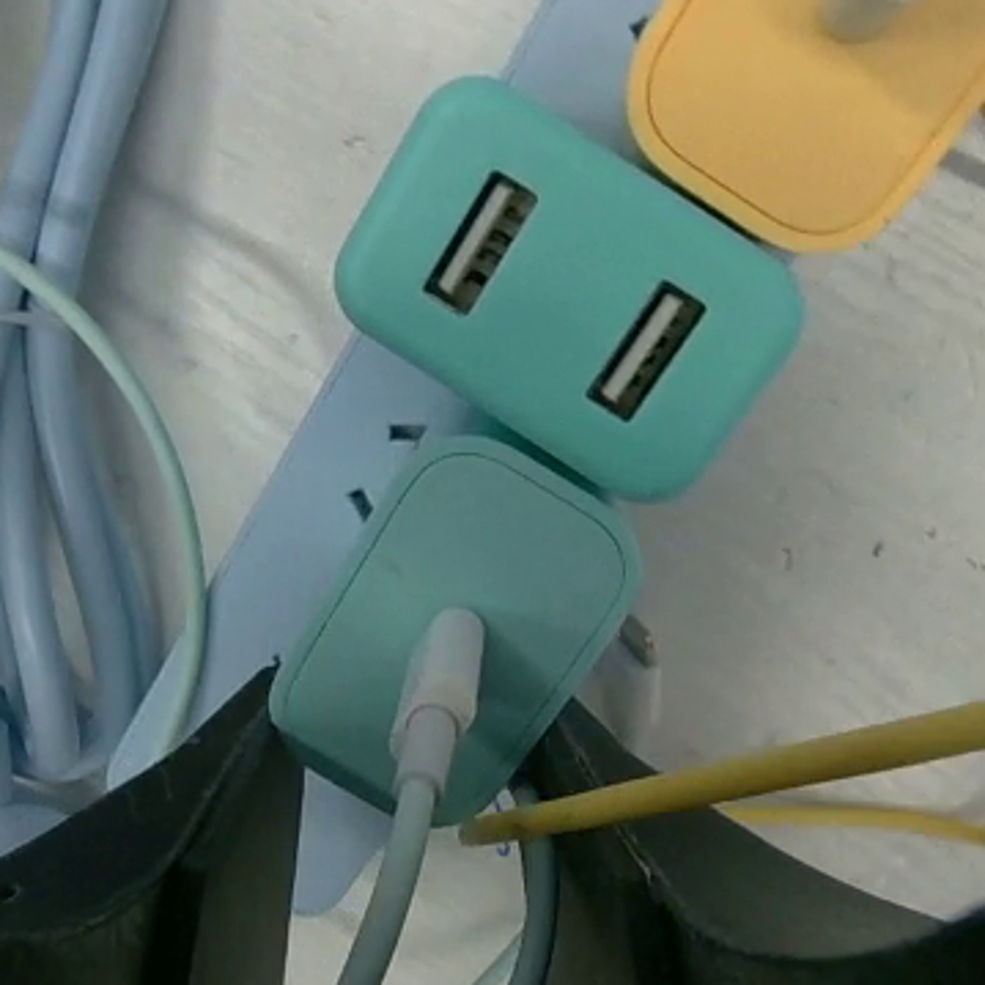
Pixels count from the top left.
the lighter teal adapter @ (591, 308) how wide I'd put it at 26 mm.
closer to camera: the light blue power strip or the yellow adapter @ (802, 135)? The yellow adapter is closer.
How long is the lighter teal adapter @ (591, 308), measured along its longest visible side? I'd put the lighter teal adapter @ (591, 308) at 40 mm.
